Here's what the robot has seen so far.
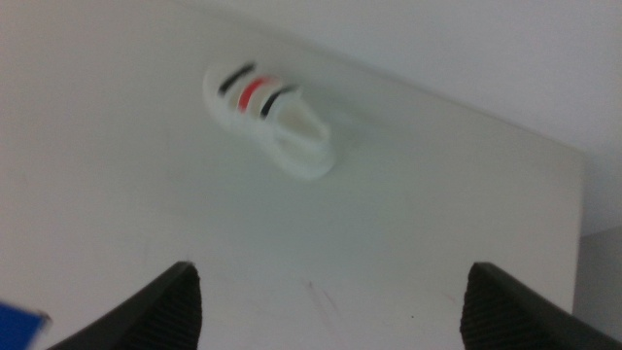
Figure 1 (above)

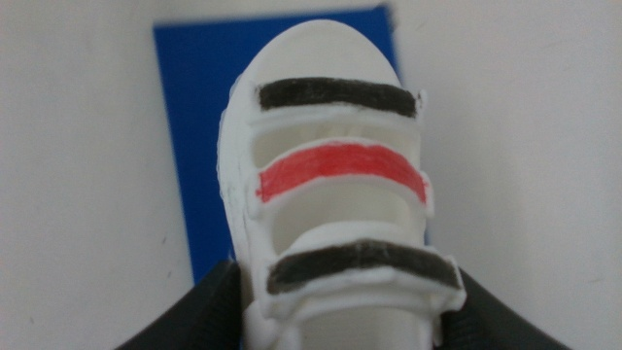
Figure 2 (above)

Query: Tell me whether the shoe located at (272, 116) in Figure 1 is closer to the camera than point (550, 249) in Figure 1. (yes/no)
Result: yes
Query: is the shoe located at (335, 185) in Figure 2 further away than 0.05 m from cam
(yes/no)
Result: yes
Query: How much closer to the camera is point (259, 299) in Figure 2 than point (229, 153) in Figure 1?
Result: 0.293 m
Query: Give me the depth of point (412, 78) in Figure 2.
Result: about 0.200 m
